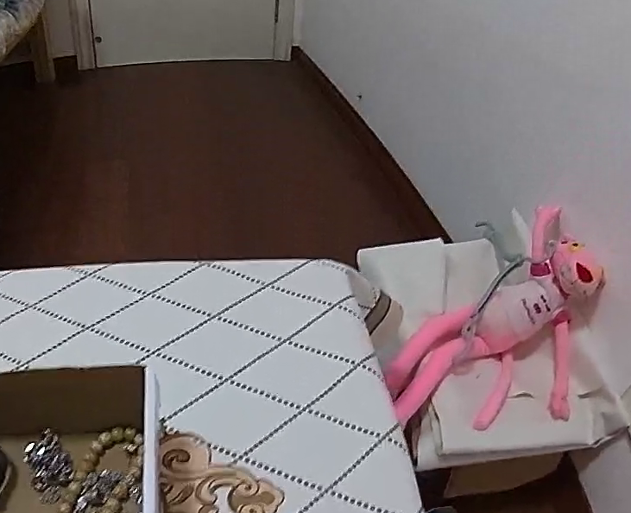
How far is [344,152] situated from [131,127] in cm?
69.0

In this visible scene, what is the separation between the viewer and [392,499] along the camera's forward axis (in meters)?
0.330

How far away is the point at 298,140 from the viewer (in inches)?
66.83

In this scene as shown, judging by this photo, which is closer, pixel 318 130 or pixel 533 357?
pixel 533 357

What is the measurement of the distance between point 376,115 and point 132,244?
836 mm

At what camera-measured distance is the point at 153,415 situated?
0.272 meters

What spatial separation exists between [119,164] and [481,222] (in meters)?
0.989

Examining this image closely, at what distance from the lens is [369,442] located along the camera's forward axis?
1.188 ft

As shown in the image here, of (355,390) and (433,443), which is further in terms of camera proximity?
(433,443)

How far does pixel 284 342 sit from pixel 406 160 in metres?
1.085

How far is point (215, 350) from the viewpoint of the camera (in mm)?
406

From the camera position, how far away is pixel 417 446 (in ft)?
2.238

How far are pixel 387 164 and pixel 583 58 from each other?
32.42 inches

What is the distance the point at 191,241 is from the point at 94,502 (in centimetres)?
97.0

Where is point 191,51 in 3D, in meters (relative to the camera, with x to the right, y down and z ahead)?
(-0.490, -0.909, 2.166)

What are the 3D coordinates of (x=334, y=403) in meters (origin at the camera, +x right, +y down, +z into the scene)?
(0.016, 0.107, 0.385)

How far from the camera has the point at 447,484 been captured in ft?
2.303

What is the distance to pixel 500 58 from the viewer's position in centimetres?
95.2

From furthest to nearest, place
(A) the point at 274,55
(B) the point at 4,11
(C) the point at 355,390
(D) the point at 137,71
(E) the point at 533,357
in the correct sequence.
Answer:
1. (A) the point at 274,55
2. (D) the point at 137,71
3. (B) the point at 4,11
4. (E) the point at 533,357
5. (C) the point at 355,390

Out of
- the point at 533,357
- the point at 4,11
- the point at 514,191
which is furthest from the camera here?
the point at 4,11

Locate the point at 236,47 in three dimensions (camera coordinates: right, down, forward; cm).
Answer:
(-30.2, -92.8, 220.6)

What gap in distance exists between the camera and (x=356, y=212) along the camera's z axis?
141.9cm

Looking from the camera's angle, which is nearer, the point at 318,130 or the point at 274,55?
the point at 318,130
